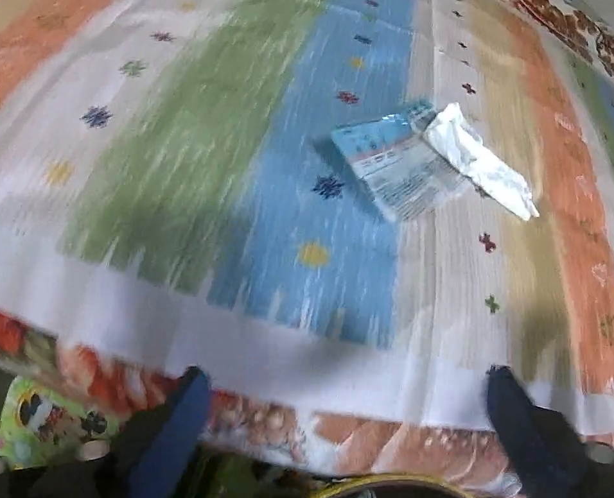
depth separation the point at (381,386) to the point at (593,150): 26.0 centimeters
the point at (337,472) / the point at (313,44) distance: 39.6 centimeters
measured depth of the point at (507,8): 67.9 centimeters
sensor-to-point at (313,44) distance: 37.8 centimeters
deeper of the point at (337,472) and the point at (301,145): the point at (301,145)
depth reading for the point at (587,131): 51.6 centimeters
